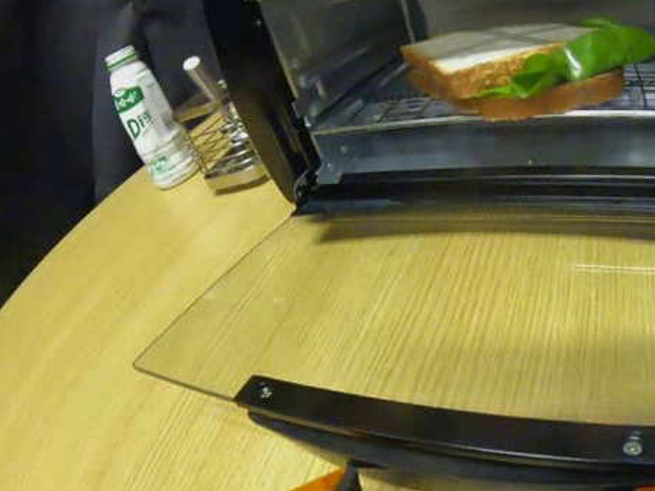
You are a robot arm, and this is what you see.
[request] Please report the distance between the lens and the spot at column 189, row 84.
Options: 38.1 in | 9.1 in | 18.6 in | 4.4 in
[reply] 38.1 in
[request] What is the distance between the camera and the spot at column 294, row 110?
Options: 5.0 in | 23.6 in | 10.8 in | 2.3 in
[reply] 10.8 in
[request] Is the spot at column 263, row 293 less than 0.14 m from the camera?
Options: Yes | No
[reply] No
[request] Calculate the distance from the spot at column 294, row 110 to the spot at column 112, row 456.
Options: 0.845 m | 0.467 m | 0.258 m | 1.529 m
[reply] 0.258 m
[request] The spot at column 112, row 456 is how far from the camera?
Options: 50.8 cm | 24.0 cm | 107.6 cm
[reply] 24.0 cm
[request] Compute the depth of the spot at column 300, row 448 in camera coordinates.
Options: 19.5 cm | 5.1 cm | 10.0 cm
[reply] 19.5 cm
